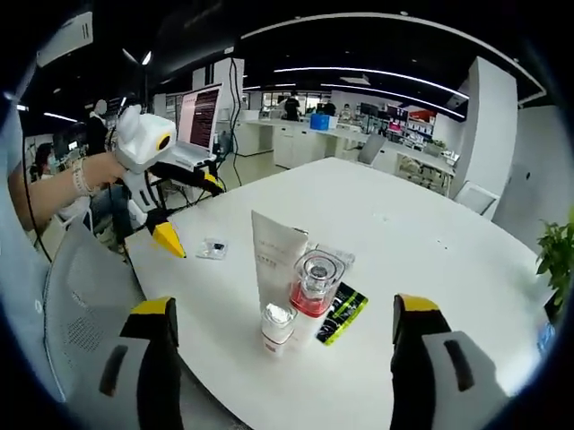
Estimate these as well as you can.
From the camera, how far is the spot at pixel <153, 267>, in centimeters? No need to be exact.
Around 32 cm
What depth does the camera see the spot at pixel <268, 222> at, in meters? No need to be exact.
Around 0.17 m
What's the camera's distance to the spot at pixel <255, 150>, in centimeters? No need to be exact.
Around 372 cm
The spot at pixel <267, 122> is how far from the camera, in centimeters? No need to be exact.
Around 326 cm
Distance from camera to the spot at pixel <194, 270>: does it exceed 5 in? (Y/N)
Y
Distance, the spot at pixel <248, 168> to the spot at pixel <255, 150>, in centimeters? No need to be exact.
Around 85 cm
